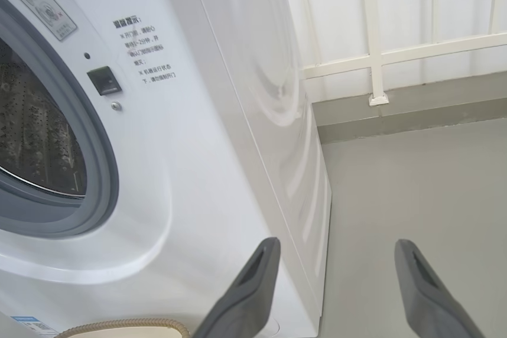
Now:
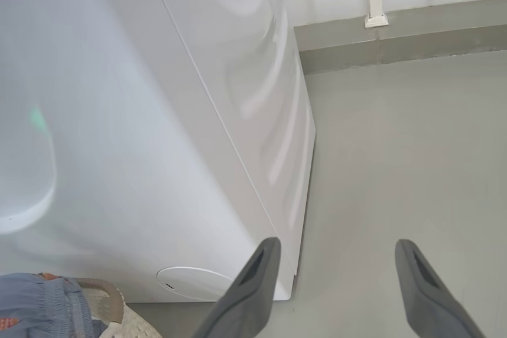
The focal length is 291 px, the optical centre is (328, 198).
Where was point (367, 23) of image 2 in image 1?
[371, 102]
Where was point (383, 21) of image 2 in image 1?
[384, 100]
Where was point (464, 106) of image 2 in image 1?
[457, 169]
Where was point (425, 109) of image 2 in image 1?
[423, 172]
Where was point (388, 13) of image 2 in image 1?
[388, 92]
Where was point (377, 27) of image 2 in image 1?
[379, 105]
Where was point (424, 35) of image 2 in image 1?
[420, 111]
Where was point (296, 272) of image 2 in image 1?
[321, 314]
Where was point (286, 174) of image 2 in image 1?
[312, 233]
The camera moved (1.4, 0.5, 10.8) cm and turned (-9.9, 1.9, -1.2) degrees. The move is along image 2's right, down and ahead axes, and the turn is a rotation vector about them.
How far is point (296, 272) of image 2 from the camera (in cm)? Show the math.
Same point in image 1: (321, 314)
Lens distortion: small
Without the rotation = (321, 314) rotated by (9.9, -1.9, 1.2) degrees = (310, 259)
Shift in x = 310 - 296 = 14 px
Pixels from centre = 310 - 328 = -18 px
Depth = (focal length × move right - pixels from centre × move ahead) / shift = (291 × 1.4 - (-18) × 10.8) / 14 = (407.4 - (-194.4)) / 14 = 601.8 / 14 = 43.0 cm
